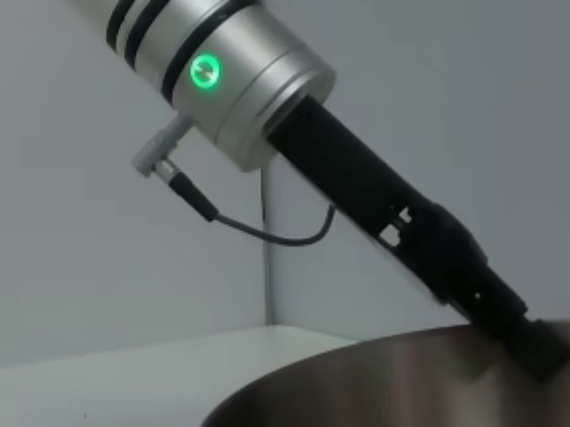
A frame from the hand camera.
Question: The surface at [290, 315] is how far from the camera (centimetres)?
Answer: about 110.2 cm

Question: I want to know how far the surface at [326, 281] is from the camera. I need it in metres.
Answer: about 1.040 m

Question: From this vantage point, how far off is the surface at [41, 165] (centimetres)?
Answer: about 97.5 cm

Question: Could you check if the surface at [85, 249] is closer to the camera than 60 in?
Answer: yes

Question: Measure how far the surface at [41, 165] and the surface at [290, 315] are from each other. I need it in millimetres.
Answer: about 273 mm

